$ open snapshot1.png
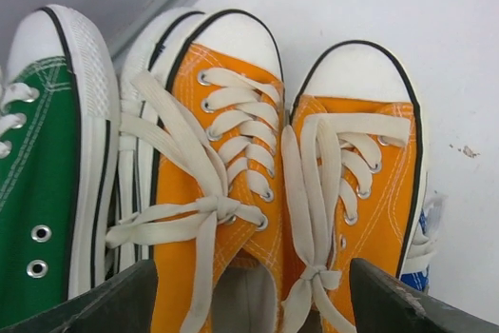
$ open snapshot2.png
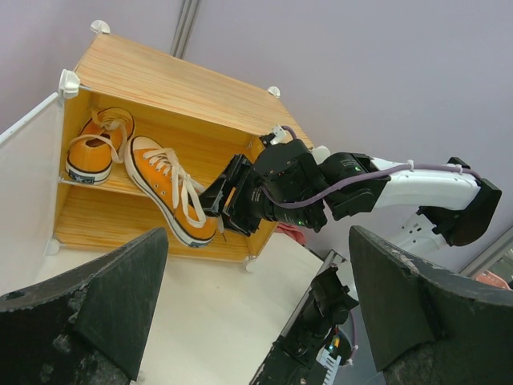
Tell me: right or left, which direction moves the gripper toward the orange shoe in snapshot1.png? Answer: Right
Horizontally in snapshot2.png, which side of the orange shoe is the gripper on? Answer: Right
